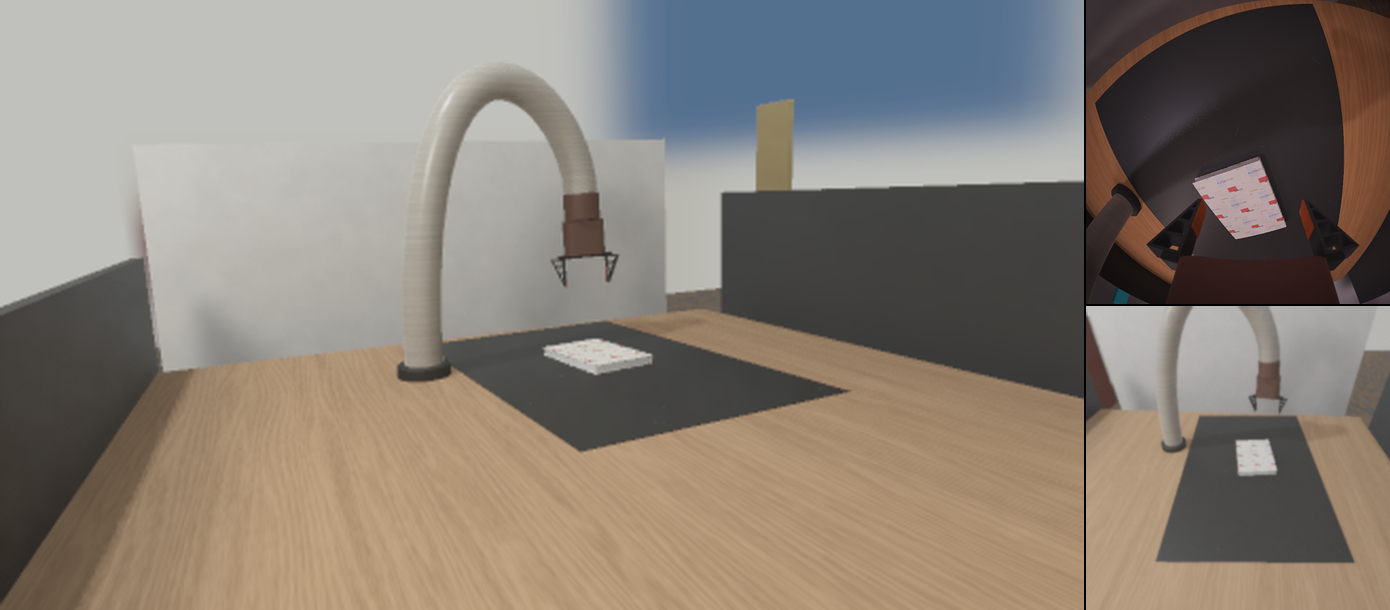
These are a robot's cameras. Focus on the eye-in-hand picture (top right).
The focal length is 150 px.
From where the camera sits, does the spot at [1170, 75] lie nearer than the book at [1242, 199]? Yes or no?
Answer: yes
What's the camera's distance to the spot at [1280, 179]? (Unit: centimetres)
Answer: 23.8 cm
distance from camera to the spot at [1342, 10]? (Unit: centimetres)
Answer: 11.1 cm
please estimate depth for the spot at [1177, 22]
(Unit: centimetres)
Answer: 34.1 cm
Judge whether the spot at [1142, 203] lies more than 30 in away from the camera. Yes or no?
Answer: no
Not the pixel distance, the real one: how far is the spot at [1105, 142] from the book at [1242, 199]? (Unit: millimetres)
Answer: 315 mm
